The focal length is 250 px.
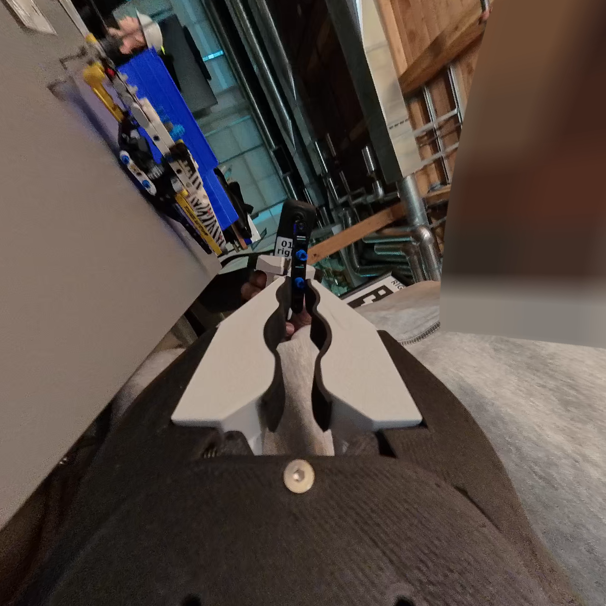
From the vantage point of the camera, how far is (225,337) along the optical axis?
9.0 centimetres

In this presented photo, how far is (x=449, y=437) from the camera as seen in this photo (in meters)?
0.061

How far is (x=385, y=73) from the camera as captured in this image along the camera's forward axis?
7.810ft

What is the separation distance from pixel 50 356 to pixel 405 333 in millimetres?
226

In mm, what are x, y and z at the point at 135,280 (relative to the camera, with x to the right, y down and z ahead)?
(-91, -12, 137)

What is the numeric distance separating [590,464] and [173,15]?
25.119 ft

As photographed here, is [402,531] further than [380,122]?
No

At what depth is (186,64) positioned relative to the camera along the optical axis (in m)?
4.949

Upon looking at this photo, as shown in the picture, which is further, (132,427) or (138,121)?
(138,121)

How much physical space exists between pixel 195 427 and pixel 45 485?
0.424 feet

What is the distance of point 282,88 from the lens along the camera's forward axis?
449.4 centimetres

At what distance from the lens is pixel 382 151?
2698mm

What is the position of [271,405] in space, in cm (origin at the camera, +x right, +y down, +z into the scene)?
(-0.9, 2.9, 7.2)

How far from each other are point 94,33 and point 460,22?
8.802 ft

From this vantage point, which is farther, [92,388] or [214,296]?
[214,296]

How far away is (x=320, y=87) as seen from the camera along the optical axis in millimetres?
4026

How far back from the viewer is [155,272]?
174mm

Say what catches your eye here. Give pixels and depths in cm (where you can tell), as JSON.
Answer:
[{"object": "blue bin", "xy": [194, 140], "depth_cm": 46.8}, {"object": "partly built model", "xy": [154, 157]}, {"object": "thin black lego beam", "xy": [299, 269], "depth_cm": 13.9}]
